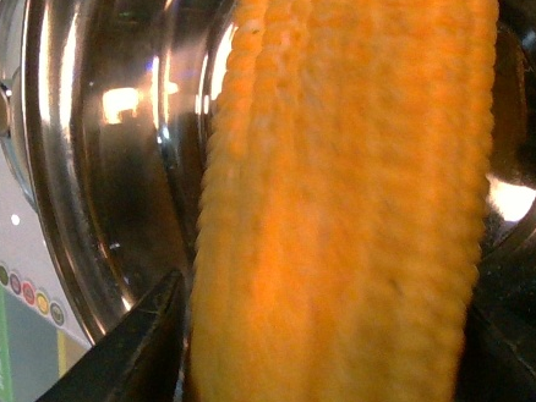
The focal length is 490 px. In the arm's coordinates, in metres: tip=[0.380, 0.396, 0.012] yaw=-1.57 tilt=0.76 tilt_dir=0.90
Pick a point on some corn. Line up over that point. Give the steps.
Corn: at (350, 146)
Going straight down, the gripper lands at: (308, 288)
Error right in the image ≈ 0.019 m
Error up in the image ≈ 0.030 m
Image right, in the arm's axes = (cos(yaw), sin(yaw)) = (cos(-1.57), sin(-1.57)) = (0.001, -1.000)
Image up, in the arm's axes = (-sin(yaw), cos(yaw)) = (1.000, 0.001)
Move = error right * image right + error up * image up = 0.019 * (0.001, -1.000) + 0.030 * (1.000, 0.001) = (0.030, -0.019) m
Target = tip + move = (0.380, 0.396) + (0.030, -0.019) = (0.410, 0.377) m
Length of the move = sqrt(0.030^2 + (-0.019)^2) = 0.036 m
Lined up before the move (within 0.02 m)? 0.036 >= 0.02, so no
